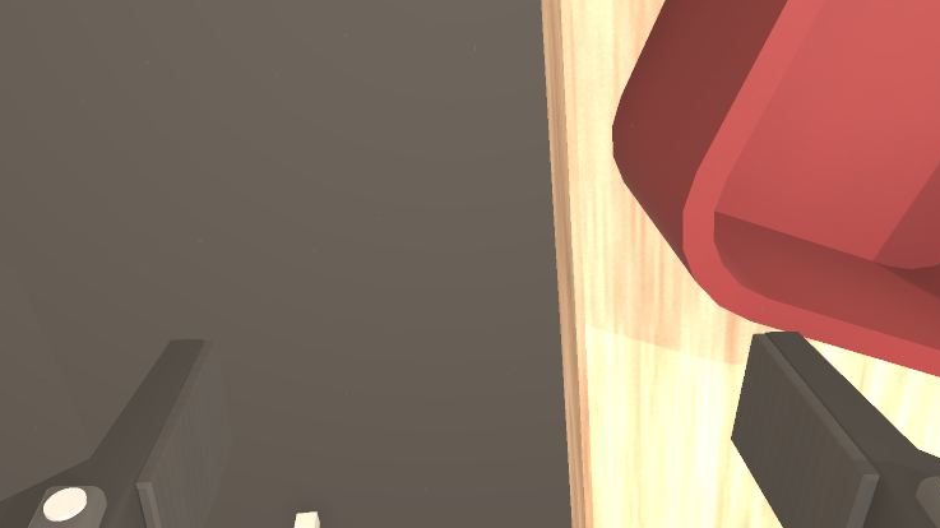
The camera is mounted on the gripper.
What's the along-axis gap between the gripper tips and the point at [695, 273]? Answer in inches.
About 0.3 in, forward only.
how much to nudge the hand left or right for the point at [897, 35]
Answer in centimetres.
Estimate: 8.8 cm right.
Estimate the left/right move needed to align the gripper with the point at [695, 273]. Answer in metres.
It comes to 0.036 m right.
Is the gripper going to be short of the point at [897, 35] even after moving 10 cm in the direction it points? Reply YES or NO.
NO
